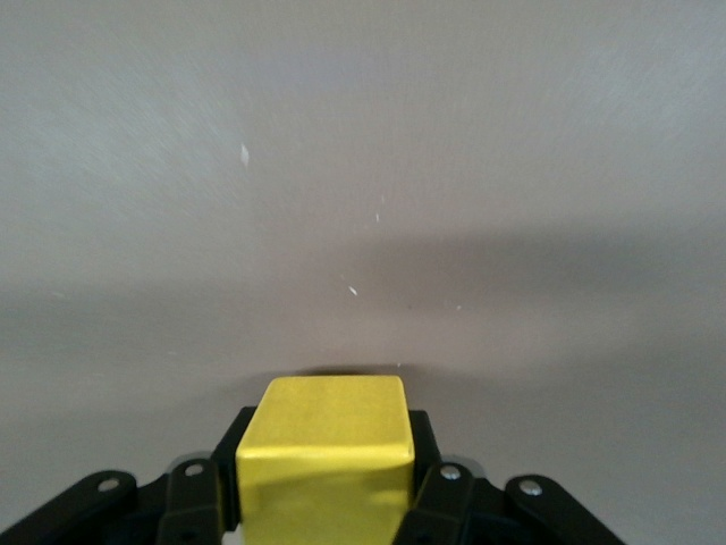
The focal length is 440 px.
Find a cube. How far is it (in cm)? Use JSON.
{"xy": [327, 454], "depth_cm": 12.2}
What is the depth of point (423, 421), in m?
0.144
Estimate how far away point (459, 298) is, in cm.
17.9
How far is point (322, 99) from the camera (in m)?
0.166
